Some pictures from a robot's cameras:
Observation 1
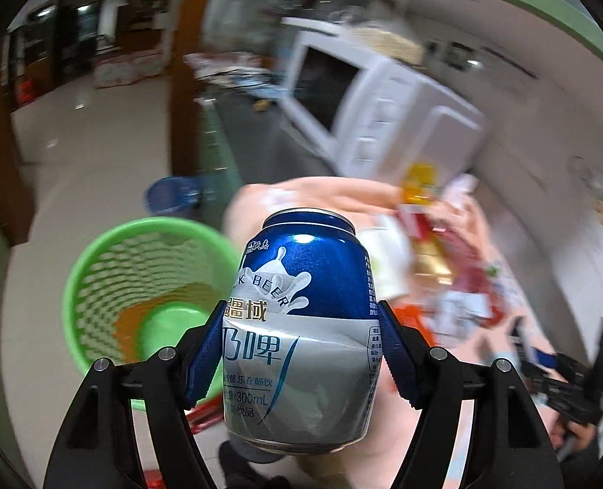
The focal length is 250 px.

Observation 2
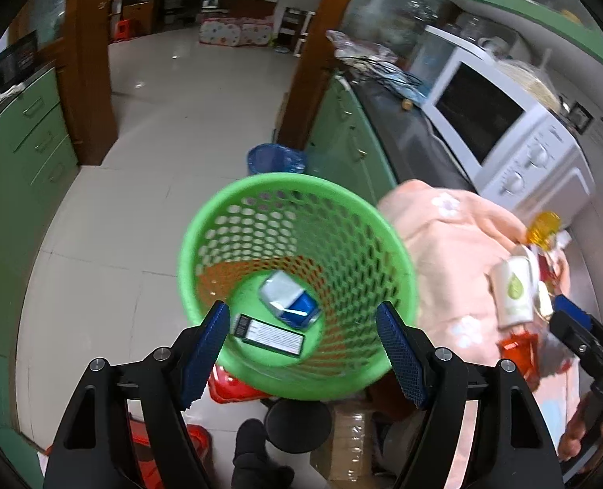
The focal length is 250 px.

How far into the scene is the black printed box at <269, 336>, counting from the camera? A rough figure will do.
42 cm
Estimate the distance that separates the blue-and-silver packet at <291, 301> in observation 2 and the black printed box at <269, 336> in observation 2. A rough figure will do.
8 cm
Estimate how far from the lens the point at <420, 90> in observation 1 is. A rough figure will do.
26 cm
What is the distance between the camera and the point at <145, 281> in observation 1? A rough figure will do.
39 cm
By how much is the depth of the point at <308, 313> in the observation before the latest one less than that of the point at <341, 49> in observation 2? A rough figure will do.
55 cm
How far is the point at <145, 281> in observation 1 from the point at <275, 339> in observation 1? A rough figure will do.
41 cm
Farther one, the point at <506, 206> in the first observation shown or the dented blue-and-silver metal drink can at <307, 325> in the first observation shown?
the point at <506, 206> in the first observation shown
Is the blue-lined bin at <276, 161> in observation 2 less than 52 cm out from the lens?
no
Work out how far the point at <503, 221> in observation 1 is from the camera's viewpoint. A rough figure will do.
44 cm
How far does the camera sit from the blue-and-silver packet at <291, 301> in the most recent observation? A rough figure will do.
42 cm
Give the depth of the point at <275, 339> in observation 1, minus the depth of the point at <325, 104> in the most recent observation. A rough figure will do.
-76 cm
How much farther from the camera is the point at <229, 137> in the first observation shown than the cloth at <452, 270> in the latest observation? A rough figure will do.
20 cm
